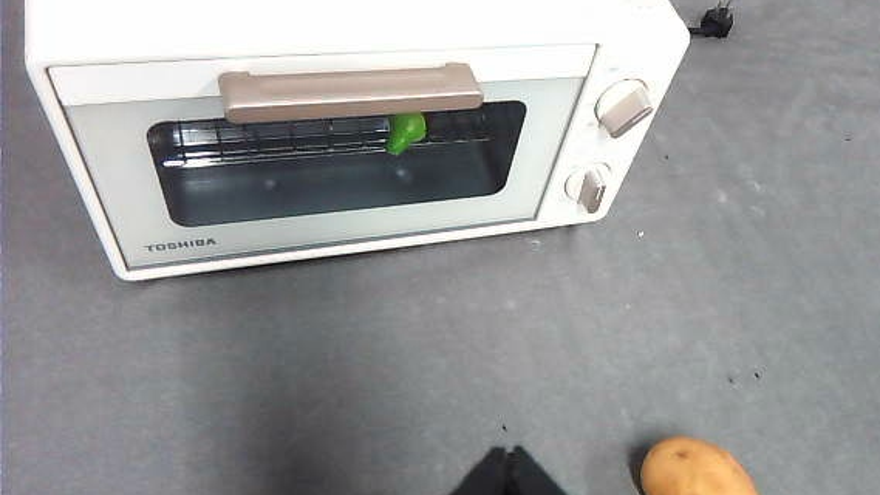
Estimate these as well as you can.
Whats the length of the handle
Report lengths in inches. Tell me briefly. It's 5.2 inches long.
